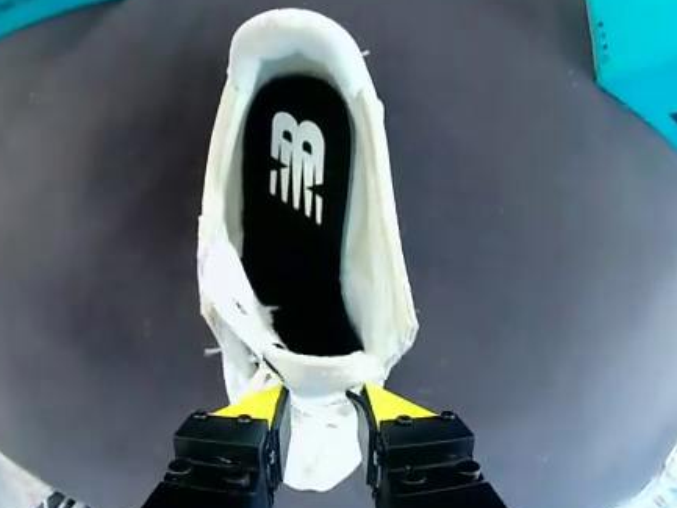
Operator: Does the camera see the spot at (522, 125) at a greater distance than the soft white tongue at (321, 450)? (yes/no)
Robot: yes
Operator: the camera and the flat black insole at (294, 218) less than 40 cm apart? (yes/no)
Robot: yes
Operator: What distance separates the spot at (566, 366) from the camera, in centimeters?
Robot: about 25.3 cm
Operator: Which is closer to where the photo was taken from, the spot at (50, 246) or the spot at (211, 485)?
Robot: the spot at (211, 485)
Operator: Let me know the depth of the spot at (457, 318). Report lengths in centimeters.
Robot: about 23.5 cm
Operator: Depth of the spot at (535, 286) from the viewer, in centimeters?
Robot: about 23.4 cm
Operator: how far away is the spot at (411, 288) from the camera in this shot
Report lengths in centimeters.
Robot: about 22.9 cm
